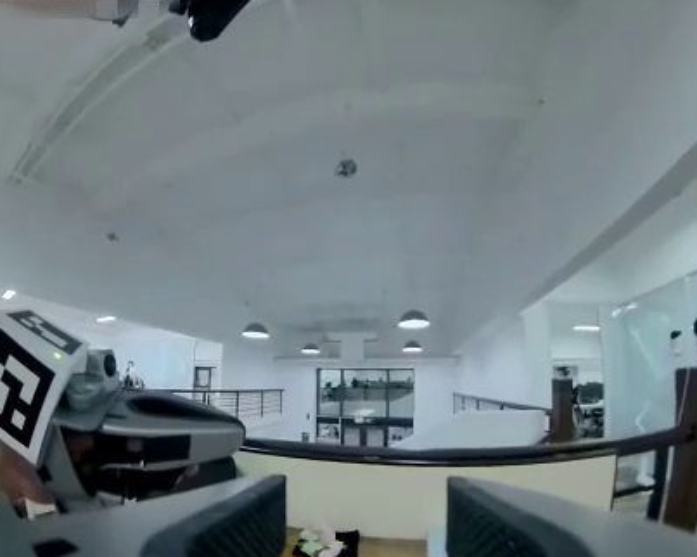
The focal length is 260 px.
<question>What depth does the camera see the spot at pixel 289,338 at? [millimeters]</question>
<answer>7750 millimeters</answer>
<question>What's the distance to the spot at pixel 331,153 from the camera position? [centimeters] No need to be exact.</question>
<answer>284 centimeters</answer>
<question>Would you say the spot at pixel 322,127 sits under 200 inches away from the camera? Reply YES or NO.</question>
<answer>YES</answer>
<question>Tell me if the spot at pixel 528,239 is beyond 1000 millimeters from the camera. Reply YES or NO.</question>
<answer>YES</answer>
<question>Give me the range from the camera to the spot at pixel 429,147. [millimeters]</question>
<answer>2685 millimeters</answer>
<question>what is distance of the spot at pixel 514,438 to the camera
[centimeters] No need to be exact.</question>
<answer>177 centimeters</answer>
